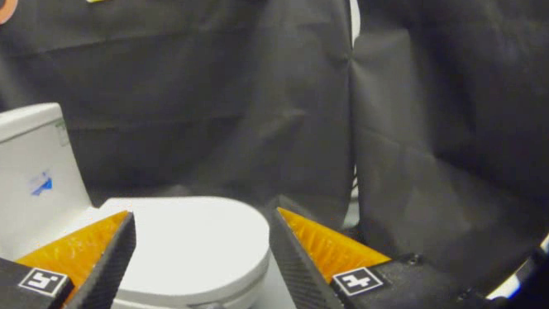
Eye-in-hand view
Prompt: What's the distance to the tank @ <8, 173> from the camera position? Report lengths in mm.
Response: around 311 mm

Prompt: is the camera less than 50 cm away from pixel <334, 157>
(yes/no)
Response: no

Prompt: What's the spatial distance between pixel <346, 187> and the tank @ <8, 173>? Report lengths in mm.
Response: around 1106 mm

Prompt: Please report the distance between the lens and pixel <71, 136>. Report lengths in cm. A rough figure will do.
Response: around 92 cm

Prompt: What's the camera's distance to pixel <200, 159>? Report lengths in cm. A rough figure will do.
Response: around 111 cm

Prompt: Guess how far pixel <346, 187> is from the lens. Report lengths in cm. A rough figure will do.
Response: around 108 cm

